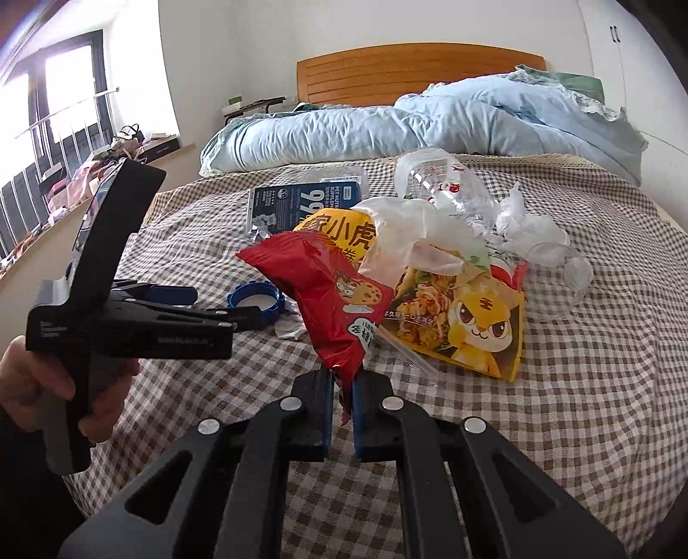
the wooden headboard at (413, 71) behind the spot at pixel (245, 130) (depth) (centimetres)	46.5
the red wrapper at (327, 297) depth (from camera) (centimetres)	10.8
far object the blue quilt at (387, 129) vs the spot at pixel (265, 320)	blue quilt at (387, 129)
